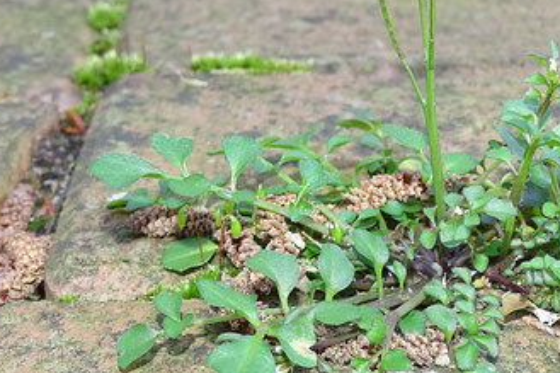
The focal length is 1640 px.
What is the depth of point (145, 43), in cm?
44.2
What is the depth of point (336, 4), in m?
0.469
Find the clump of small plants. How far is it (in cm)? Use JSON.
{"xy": [428, 230], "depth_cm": 32.8}
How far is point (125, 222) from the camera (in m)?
0.358
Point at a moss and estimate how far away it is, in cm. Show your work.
Location: (245, 63)
Opposite edges: (189, 62), (310, 67)
Apparent span = sqrt((310 - 189)^2 + (67 - 62)^2) = 121 px
True span ≈ 3.1 cm
Distance from the camera = focal length * true span / apparent span = 1640 * 3.1 / 121 = 42.0 cm
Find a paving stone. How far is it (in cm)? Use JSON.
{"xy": [465, 14], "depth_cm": 46.3}
